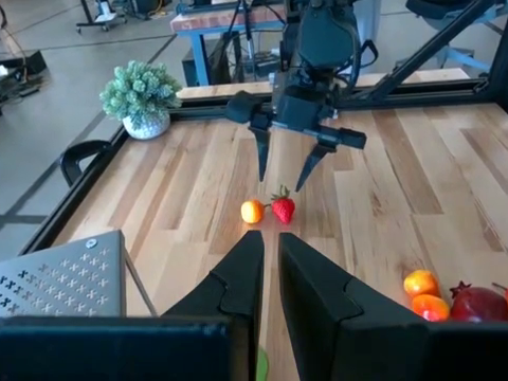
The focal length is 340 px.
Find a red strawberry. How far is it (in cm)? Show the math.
Position in the image: (282, 201)
Edges: (274, 194), (293, 213)
Span in the image = √((293 - 274)² + (213 - 194)²) = 27 px
Physical span ≈ 3.7 cm
Depth = focal length · physical span / span in the image = 340 · 3.7 / 27 = 46.6 cm
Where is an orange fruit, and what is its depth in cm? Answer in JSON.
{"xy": [420, 284], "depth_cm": 34.2}
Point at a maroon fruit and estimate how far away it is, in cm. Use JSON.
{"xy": [479, 305], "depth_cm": 30.1}
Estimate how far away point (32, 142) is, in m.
2.832
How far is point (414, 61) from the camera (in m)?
0.611
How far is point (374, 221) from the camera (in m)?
0.450
